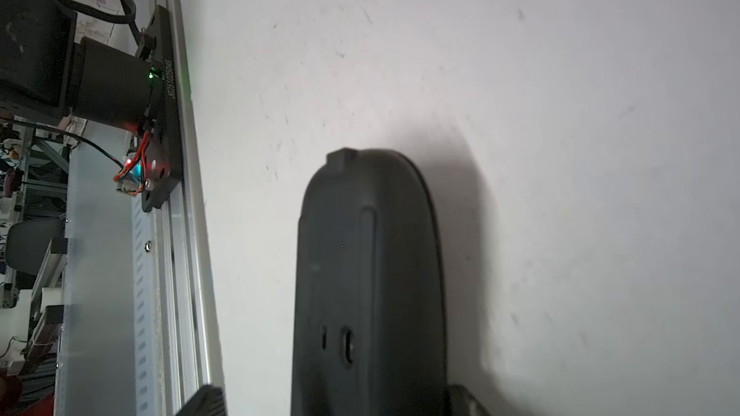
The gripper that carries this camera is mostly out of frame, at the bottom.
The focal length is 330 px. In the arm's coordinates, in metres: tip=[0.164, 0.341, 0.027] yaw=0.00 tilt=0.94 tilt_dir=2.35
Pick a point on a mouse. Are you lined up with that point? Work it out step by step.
Mouse: pixel (367, 280)
Where the gripper would land if it went straight down: (329, 404)
Gap right in the image: about 0.017 m
Gap up in the image: about 0.034 m
Image right, in the arm's axes = (cos(yaw), sin(yaw)) = (cos(0.00), sin(0.00)) = (1.000, 0.000)
Image up, in the arm's axes = (-sin(yaw), cos(yaw)) = (0.000, 1.000)
Move = gap right * image right + gap up * image up = 0.017 * (1.000, 0.000) + 0.034 * (0.000, 1.000) = (0.017, 0.034) m
Goal = tip + move = (0.164, 0.341) + (0.017, 0.034) = (0.181, 0.375) m
Distance to move = sqrt(0.017^2 + 0.034^2) = 0.038 m
Lined up (within 0.02 m)? 0.038 >= 0.02, so no
